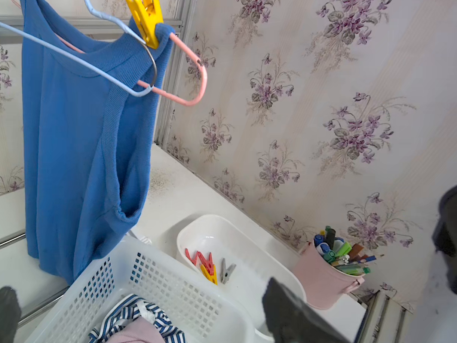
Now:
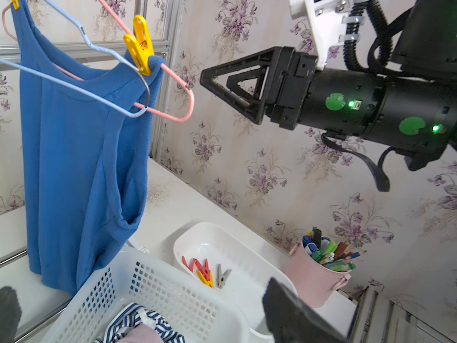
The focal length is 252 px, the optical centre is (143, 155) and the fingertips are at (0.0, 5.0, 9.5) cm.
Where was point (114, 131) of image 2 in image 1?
[115, 112]
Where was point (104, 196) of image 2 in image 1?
[102, 184]
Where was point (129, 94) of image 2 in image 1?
[133, 70]
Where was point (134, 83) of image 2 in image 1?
[139, 57]
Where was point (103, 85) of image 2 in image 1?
[105, 59]
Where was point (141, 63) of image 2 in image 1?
[147, 31]
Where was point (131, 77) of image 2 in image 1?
[136, 51]
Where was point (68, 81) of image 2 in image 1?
[69, 52]
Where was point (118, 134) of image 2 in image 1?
[120, 115]
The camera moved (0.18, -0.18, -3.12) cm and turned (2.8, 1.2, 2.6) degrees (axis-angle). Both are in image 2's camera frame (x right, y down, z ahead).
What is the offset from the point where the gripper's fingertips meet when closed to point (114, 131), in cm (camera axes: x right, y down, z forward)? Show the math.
In image 1: (115, 112)
Lens distortion: small
With the camera's turn undone = (115, 112) rotated by (-2.8, -1.2, -2.6) degrees = (108, 126)
Disparity in x = 108 - 114 = -6 px, too small to triangulate
Estimated depth ≈ 27.1 cm
Right of the camera ≈ -3.1 cm
Down from the camera ≈ -2.4 cm
From the fingertips = (right, down, depth) - fingertips = (-3.1, -2.4, 27.1) - (0.0, 5.0, 9.5) = (-3.1, -7.4, 17.6) cm
Between the fingers? no
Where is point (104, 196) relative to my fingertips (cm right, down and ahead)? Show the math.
In image 1: (102, 184)
Lens distortion: small
With the camera's turn undone = (102, 184) rotated by (-2.8, -1.2, -2.6) degrees = (98, 199)
Disparity in x = 98 - 104 = -6 px, too small to triangulate
Estimated depth ≈ 32.4 cm
Right of the camera ≈ -5.1 cm
Down from the camera ≈ 4.9 cm
From the fingertips = (right, down, depth) - fingertips = (-5.1, 4.9, 32.4) - (0.0, 5.0, 9.5) = (-5.1, -0.1, 22.9) cm
Between the fingers? no
